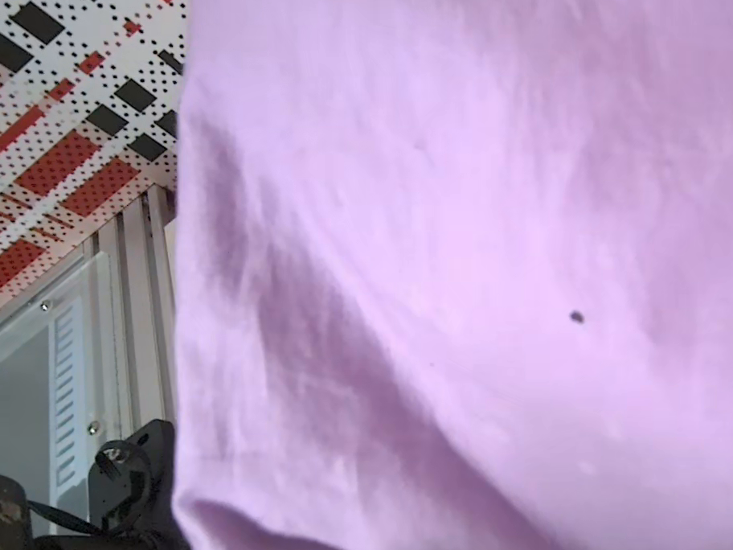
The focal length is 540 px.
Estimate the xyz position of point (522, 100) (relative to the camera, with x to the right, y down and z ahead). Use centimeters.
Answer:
(2.3, -2.4, 7.8)

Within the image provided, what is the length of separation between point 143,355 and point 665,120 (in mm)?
461

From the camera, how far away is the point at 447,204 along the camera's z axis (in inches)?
3.44

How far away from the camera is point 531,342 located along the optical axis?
7.9 centimetres

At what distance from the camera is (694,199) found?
6.4 centimetres

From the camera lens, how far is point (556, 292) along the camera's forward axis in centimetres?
7.5

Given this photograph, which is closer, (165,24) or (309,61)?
(309,61)

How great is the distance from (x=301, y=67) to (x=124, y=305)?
44.9 cm

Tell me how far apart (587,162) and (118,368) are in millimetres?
472

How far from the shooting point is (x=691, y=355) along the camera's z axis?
6.4 centimetres

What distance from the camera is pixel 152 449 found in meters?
0.39

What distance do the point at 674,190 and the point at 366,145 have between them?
53 mm

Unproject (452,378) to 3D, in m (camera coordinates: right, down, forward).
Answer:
(0.015, 0.016, 0.089)

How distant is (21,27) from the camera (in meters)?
0.45

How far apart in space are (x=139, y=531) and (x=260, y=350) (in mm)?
316

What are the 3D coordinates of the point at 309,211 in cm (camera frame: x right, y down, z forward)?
(-0.9, -1.1, 10.7)

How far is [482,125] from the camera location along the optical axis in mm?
83

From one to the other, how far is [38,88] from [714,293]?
1.709ft

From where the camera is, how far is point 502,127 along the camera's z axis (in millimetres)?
80

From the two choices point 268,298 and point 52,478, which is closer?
point 268,298

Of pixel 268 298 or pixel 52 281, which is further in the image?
pixel 52 281

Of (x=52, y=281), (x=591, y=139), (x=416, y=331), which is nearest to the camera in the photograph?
(x=591, y=139)

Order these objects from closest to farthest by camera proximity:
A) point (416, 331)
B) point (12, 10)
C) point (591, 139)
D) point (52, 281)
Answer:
point (591, 139) < point (416, 331) < point (12, 10) < point (52, 281)
